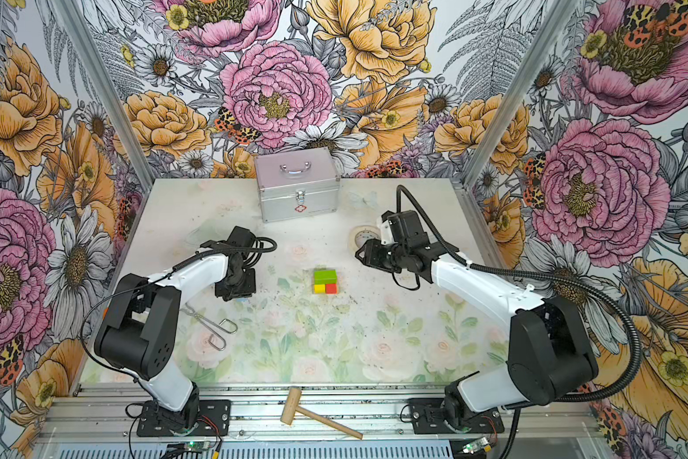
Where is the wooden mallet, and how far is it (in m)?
(291, 407), 0.750 m
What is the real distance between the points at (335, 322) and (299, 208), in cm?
37.4
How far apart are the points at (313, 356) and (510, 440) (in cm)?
44.6
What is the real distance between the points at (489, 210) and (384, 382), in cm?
70.9
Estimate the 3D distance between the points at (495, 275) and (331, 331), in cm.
46.0
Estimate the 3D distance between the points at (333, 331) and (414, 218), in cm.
38.5
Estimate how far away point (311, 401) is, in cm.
78.8
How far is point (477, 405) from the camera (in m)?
0.623
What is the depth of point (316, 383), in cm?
81.1
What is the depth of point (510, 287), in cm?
51.8
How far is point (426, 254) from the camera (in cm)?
63.9
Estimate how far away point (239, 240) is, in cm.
76.7
